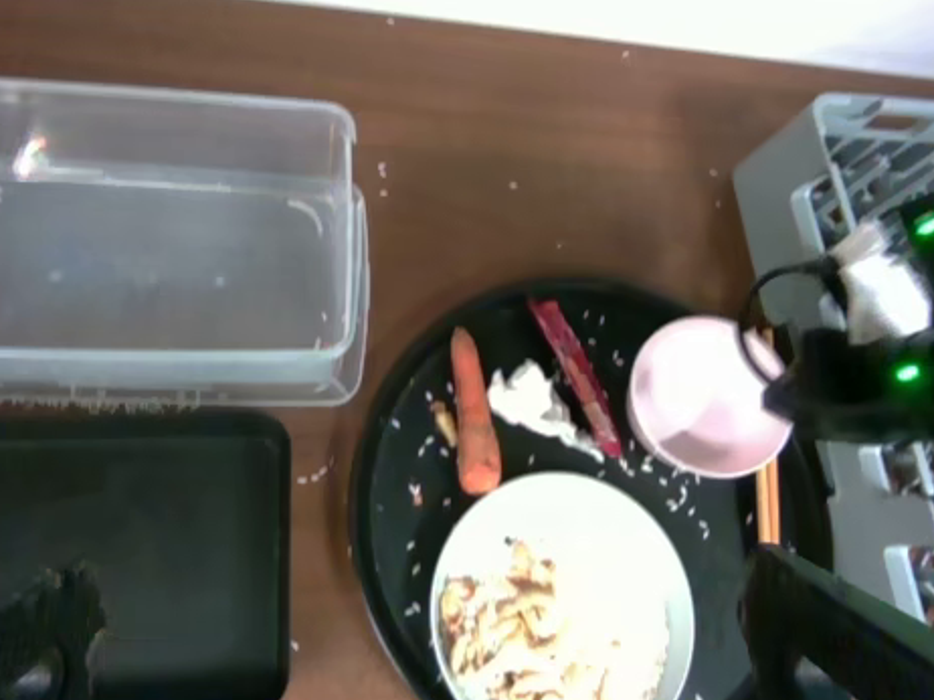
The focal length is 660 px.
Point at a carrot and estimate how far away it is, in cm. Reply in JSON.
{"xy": [478, 442], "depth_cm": 46.7}
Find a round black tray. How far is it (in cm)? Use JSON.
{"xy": [401, 529], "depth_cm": 46.4}
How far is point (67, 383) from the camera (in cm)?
43.7
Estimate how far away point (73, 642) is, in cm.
8.7
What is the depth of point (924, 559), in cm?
43.4
